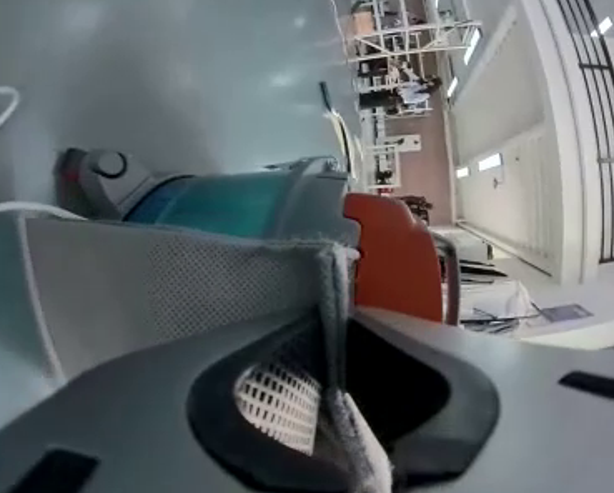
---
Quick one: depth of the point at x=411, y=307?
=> 0.153 meters
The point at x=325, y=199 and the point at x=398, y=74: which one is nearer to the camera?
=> The point at x=325, y=199
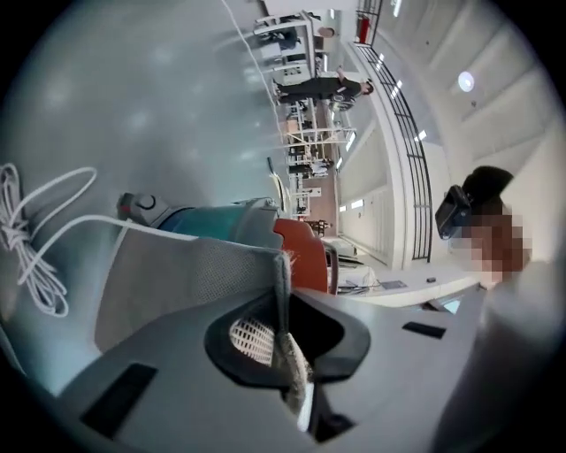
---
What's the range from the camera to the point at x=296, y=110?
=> 2.841 meters
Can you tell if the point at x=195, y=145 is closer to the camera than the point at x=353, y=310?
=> Nope
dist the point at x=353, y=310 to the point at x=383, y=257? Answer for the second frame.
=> 3.874 meters
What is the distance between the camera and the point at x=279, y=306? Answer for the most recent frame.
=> 0.093 meters
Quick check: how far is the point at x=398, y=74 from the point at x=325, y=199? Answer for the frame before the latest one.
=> 4.557 meters
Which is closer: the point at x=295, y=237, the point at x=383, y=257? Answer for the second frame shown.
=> The point at x=295, y=237
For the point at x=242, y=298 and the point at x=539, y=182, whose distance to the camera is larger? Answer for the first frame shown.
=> The point at x=539, y=182
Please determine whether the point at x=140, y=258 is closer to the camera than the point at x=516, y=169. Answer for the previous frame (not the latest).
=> Yep
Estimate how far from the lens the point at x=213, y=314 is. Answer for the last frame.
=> 0.061 meters
